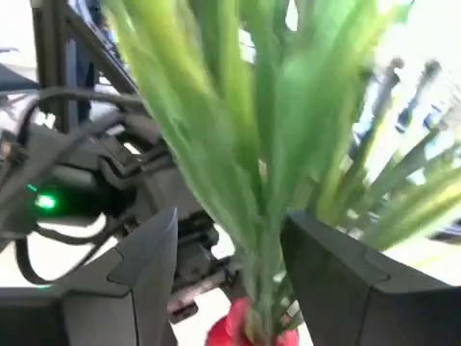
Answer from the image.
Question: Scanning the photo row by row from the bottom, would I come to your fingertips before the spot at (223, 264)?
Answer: no

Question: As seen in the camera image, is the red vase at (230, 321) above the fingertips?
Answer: no

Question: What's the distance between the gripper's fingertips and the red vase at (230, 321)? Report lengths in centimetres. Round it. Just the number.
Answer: 6

